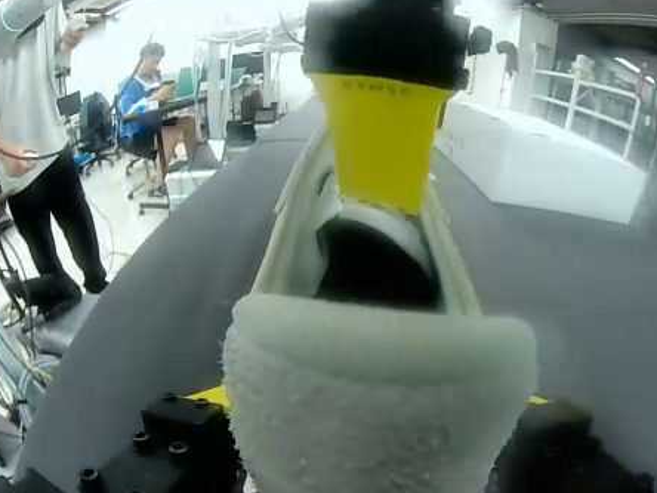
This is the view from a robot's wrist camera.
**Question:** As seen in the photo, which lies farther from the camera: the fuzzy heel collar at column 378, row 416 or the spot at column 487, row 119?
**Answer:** spot at column 487, row 119

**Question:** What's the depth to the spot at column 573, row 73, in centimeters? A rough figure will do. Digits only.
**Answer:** 257

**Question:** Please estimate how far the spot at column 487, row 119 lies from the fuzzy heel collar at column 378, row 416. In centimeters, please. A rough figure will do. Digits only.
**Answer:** 42

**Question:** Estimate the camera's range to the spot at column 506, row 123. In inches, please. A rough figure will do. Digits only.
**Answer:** 12

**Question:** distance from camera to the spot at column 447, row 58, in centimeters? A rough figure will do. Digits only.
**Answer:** 5

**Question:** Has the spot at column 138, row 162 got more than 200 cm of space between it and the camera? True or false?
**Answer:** true

